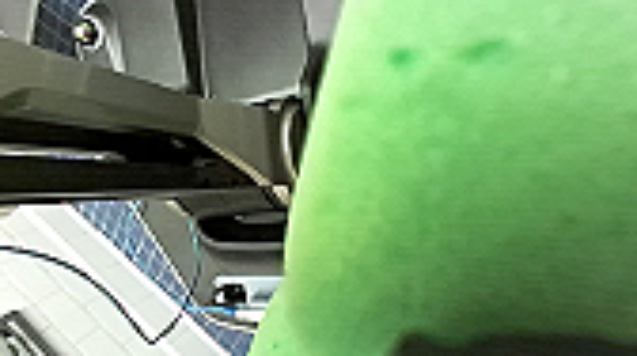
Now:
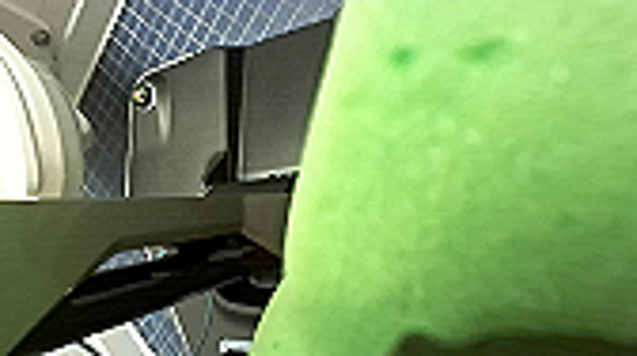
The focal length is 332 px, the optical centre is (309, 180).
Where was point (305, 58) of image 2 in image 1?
out of view
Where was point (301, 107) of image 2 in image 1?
[264, 27]
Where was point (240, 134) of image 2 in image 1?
[202, 67]
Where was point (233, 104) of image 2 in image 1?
[188, 31]
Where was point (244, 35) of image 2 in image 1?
out of view
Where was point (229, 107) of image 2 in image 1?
[184, 36]
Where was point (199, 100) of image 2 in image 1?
[149, 31]
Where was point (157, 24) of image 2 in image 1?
out of view
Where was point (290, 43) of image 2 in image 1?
out of view
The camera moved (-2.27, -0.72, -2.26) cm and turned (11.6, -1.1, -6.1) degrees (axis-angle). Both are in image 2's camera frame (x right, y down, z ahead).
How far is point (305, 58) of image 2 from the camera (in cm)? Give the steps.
Same point in image 1: out of view, so can't triangulate
Depth by eye ≈ 51.5 cm
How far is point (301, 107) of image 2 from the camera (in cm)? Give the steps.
Same point in image 1: (264, 27)
Lens distortion: small
Without the rotation = (264, 27) rotated by (-11.6, 1.1, 6.1) degrees = (285, 99)
Disparity in x = 285 - 301 = -16 px
Pixels from centre = 285 - 309 = -24 px
Depth = (focal length · move right - pixels from centre · move ahead) / disparity = (332 · (-2.27) - (-24) · (-2.26)) / (-16) = (-753.64 - 54.24) / (-16) = -807.88 / (-16) = 50.5 cm
